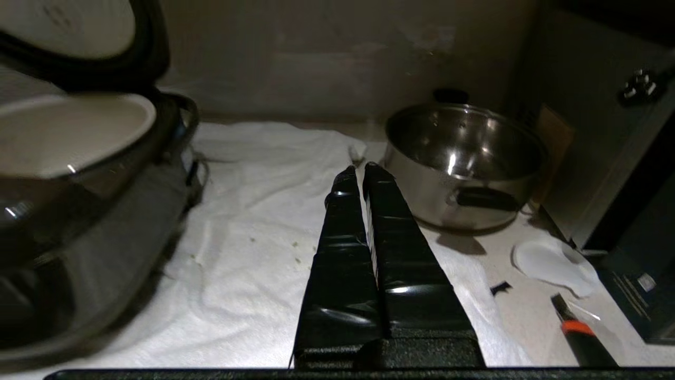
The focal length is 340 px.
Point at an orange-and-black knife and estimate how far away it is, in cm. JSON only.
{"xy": [591, 354], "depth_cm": 37.2}
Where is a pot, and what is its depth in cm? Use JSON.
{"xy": [465, 157], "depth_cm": 63.7}
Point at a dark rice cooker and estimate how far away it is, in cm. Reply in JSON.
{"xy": [97, 167], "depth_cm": 34.4}
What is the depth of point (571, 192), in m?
0.501
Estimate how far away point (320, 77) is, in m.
0.712
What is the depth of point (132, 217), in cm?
35.2
